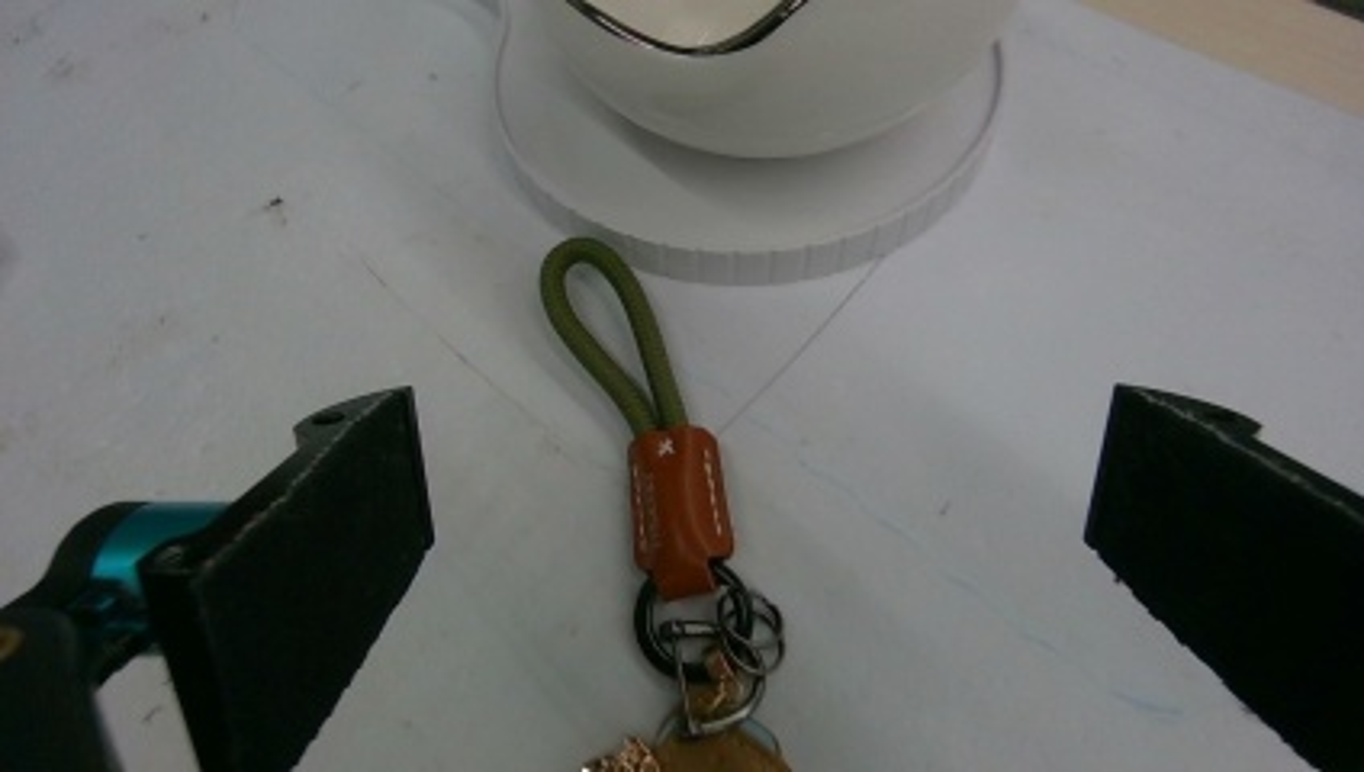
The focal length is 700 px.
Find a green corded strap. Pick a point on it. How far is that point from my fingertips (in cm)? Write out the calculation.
Where the fingertips would meet: at (736, 426), depth: about 11.2 cm
Green corded strap: at (651, 413), depth: about 18.2 cm
Ahead = object depth - fingertip depth = 18.2 - 11.2 = 7.0 cm
Right of the fingertips: about -1.7 cm
Down from the fingertips: about 0.1 cm
Straight-line distance = sqrt(ahead^2 + right^2 + down^2) = sqrt(7.0^2 + (-1.7)^2 + 0.1^2) = 7.2 cm
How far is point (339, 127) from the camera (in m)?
0.245
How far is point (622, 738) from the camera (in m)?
0.152
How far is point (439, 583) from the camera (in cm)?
17.0
